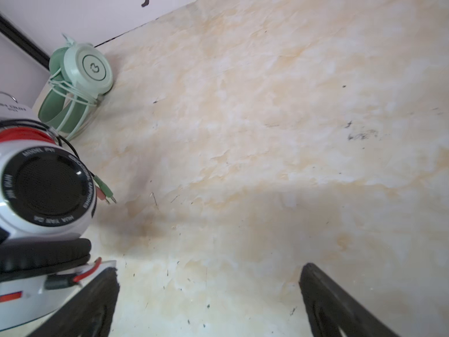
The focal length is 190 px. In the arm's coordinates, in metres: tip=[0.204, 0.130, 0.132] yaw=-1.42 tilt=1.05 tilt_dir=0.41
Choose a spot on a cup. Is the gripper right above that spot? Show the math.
Cup: at (29, 192)
Spot straight below the gripper: (258, 278)
Error right in the image: about -0.139 m
Error up in the image: about 0.056 m
Image right, in the arm's axes = (cos(yaw), sin(yaw)) = (cos(-1.42), sin(-1.42)) = (0.150, -0.989)
Image up, in the arm's axes = (-sin(yaw), cos(yaw)) = (0.989, 0.150)
Move = error right * image right + error up * image up = -0.139 * (0.150, -0.989) + 0.056 * (0.989, 0.150) = (0.035, 0.146) m
New position = tip + move = (0.204, 0.130) + (0.035, 0.146) = (0.239, 0.276) m
Length of the move = sqrt(0.035^2 + 0.146^2) = 0.150 m
Lined up (within 0.02 m)? 0.150 >= 0.02, so no
